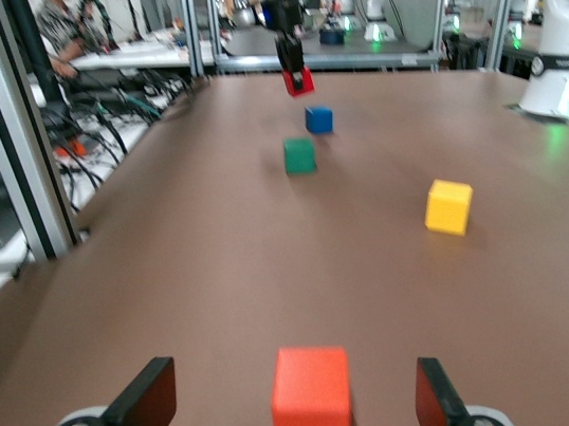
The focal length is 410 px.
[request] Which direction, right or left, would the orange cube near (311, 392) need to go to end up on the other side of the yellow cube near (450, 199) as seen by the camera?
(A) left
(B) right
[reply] B
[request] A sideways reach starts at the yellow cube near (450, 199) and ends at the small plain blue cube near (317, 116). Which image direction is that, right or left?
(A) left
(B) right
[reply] A
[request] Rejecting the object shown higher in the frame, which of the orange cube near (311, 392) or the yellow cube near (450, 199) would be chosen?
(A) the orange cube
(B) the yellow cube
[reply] A
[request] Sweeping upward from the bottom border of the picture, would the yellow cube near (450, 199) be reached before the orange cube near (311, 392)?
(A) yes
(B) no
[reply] B
